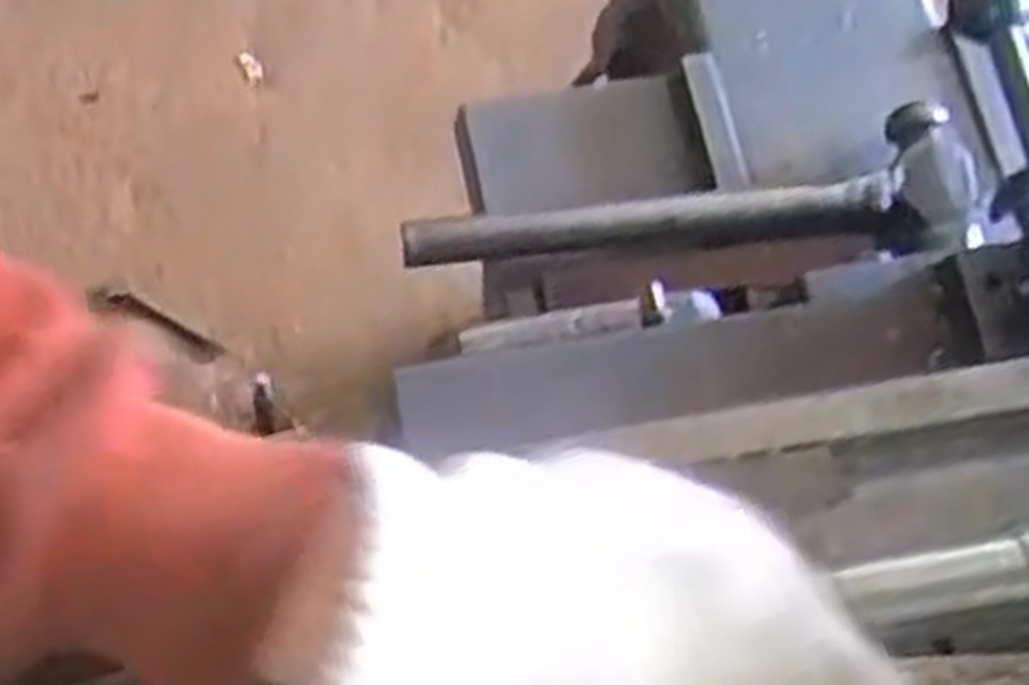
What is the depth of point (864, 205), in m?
0.578
